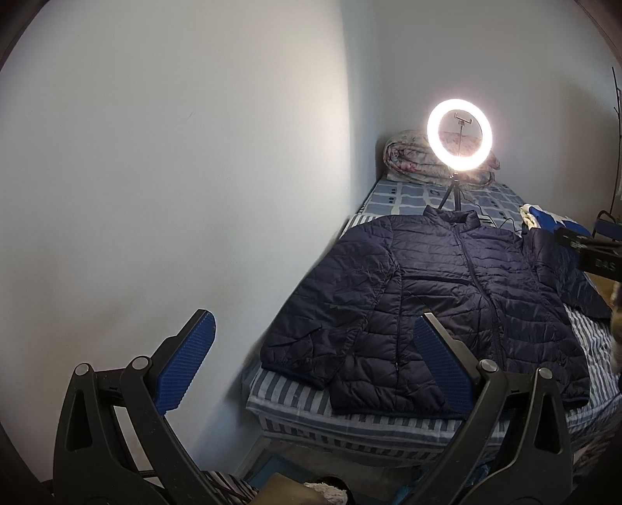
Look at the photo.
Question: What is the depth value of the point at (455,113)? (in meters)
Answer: 0.657 meters

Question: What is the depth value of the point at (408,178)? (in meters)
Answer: 1.312 meters

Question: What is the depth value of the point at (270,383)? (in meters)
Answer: 0.343 meters

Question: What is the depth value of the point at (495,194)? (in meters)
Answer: 1.199 meters

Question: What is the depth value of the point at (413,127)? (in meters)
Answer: 1.486 meters

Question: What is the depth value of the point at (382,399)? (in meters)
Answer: 0.289 meters

